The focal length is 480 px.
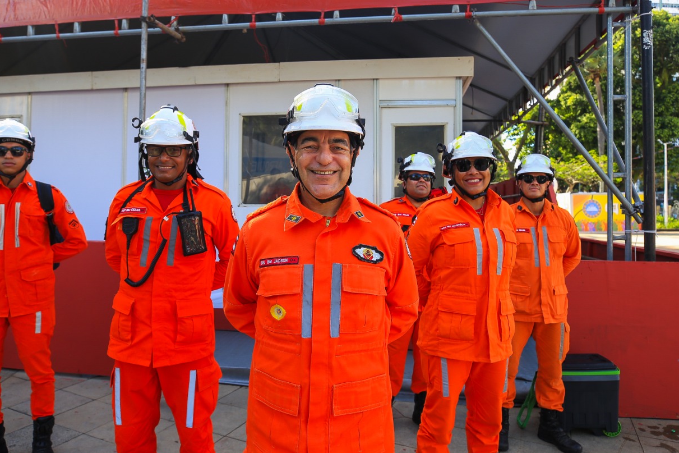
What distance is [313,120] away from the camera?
177cm

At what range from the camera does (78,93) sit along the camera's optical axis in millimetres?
6648

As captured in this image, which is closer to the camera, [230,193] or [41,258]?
[41,258]

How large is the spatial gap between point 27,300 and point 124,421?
55.8 inches

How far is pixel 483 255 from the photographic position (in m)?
3.05

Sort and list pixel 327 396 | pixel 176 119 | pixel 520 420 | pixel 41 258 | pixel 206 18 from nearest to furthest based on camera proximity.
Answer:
pixel 327 396 < pixel 176 119 < pixel 41 258 < pixel 520 420 < pixel 206 18

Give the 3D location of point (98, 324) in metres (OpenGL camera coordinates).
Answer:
(-2.55, -1.03, -5.09)

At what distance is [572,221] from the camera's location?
4.01 meters

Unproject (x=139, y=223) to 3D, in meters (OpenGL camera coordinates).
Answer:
(-1.15, 0.02, -2.74)

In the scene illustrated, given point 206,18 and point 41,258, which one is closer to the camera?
point 41,258

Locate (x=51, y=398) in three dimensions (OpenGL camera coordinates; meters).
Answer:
(-2.09, -1.24, -3.52)

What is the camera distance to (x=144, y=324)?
8.65 ft

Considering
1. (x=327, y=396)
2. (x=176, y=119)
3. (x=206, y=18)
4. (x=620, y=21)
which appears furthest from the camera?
(x=206, y=18)

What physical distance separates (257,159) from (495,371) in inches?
170

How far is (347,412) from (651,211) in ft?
15.0

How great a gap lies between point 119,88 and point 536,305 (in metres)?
5.91

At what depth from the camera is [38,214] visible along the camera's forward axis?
11.4ft

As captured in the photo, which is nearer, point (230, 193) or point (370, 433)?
point (370, 433)

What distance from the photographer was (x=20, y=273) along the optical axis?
338cm

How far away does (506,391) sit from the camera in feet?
11.6

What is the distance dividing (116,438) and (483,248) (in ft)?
7.70

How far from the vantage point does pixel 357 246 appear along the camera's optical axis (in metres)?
1.85

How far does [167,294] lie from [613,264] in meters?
3.87
